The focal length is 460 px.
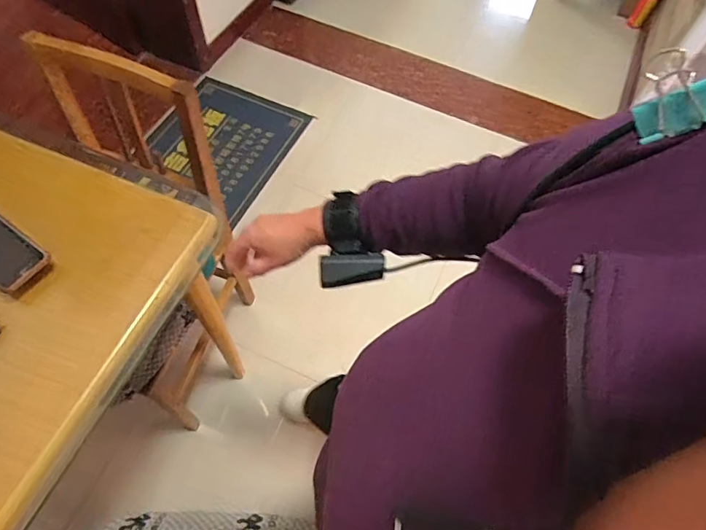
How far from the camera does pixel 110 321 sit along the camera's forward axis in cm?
61.1

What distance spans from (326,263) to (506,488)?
316 mm

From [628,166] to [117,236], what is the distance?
641 millimetres

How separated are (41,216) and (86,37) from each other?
1743mm

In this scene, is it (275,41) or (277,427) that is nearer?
(277,427)

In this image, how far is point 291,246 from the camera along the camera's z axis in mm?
501

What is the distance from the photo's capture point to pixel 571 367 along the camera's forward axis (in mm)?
162

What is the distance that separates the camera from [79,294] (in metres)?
0.623

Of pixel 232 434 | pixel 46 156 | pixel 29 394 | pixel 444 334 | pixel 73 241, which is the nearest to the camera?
pixel 444 334

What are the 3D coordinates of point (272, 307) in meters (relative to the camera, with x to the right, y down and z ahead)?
(-0.245, 0.129, 1.415)

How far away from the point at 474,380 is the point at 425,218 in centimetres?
24.2

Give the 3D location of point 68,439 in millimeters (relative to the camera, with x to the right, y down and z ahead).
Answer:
(-340, 208, 554)

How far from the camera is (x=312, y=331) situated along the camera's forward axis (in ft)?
4.567

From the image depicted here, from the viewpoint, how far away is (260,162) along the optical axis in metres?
1.738

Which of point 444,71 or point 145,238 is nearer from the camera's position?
point 145,238

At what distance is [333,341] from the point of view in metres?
1.384

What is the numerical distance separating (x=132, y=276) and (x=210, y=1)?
1619 millimetres

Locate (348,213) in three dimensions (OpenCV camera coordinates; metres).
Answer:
(-0.005, -0.053, 0.477)

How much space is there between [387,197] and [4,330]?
1.691 feet

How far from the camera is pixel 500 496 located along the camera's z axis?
20.0 centimetres

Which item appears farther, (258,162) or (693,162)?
(258,162)

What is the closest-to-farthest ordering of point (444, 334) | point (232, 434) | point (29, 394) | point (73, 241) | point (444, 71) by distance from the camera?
point (444, 334), point (29, 394), point (73, 241), point (232, 434), point (444, 71)

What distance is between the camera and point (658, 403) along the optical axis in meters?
0.147
